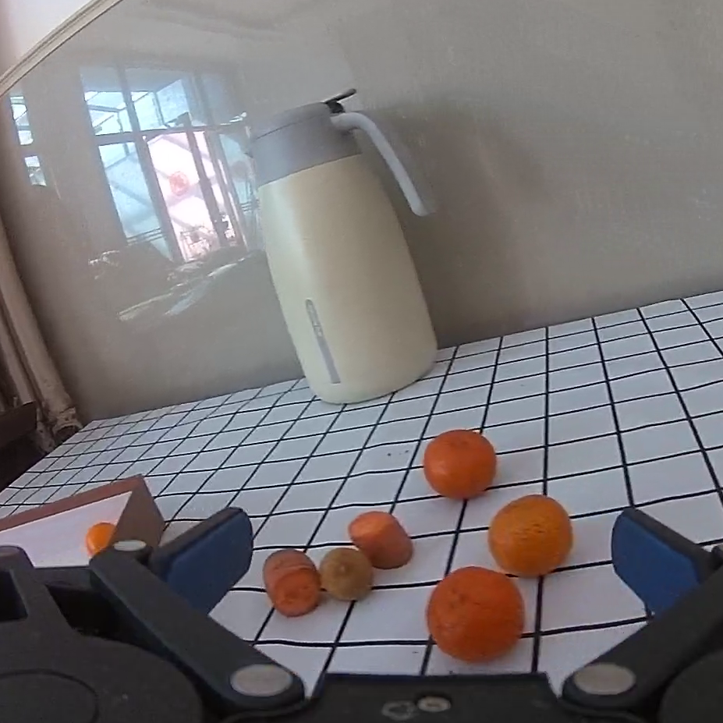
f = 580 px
Query: Can you tell me whether the bright orange seen at x=473, y=605 or the small brown kiwi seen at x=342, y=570 is smaller in real life?
Result: The small brown kiwi.
Query: On screen, relative to the cream thermos jug, is the small orange seen at x=529, y=531 up or down?
Result: Down.
Query: The small brown kiwi: which way does the small orange seen at x=529, y=531 have to move to get there, right or left?
Result: Left.
Query: To get to the bright orange seen at x=473, y=605 in this view, which way must the cream thermos jug slide, left or right?
Result: Right.
